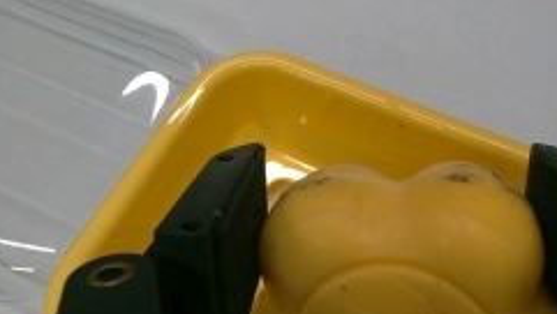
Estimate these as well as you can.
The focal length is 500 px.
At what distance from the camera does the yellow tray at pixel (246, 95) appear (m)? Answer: 0.143 m
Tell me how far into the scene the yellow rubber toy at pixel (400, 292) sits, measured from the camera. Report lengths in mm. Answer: 71 mm
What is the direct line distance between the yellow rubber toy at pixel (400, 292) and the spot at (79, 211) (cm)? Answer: 12.4 cm
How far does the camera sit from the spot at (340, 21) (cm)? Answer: 18.8 cm
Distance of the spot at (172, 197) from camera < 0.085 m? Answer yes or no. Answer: No
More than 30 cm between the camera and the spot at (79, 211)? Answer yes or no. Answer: No
